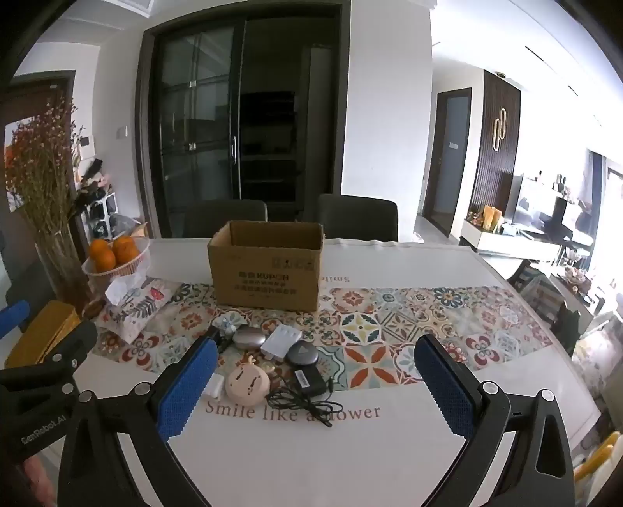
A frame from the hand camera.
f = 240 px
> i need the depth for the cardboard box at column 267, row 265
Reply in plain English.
I'd say 0.460 meters.
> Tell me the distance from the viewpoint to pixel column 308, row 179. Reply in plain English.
I'd estimate 1.765 meters.
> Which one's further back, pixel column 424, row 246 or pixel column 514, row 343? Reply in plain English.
I'd go with pixel column 424, row 246.
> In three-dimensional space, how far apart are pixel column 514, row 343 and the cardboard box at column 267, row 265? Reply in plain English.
Around 0.622 meters, point to point.
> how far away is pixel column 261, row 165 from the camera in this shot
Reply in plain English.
Its depth is about 1.702 meters.
